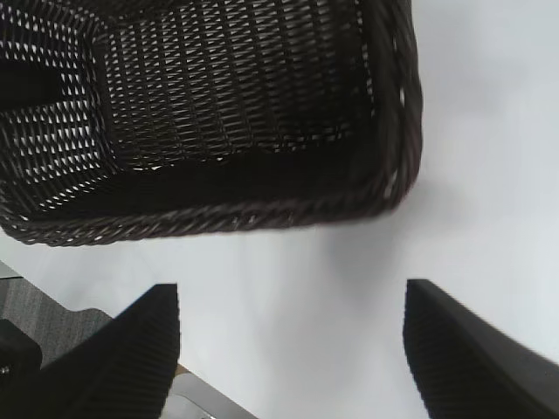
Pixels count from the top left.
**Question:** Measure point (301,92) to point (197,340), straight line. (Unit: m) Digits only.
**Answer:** 0.232

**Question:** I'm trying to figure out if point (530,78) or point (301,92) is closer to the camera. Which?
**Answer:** point (530,78)

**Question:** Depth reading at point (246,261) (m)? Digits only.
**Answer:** 0.383

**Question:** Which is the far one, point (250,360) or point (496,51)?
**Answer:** point (250,360)

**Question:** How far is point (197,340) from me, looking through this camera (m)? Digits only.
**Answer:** 0.395

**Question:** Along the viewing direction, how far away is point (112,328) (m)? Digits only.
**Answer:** 0.094

